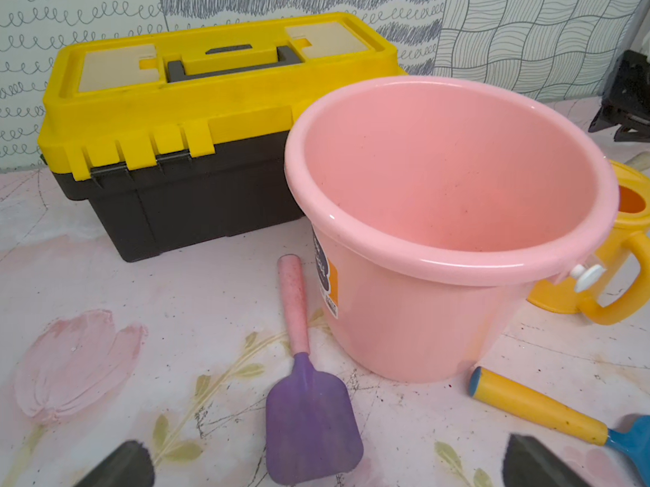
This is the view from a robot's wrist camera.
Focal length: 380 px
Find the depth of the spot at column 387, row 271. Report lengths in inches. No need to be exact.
8 inches

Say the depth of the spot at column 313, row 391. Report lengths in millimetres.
326 millimetres

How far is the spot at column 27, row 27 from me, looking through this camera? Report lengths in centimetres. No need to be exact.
49 centimetres

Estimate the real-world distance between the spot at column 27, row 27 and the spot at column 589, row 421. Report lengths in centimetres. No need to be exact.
73 centimetres

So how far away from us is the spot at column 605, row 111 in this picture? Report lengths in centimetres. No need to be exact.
44 centimetres

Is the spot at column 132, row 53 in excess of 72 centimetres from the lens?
No

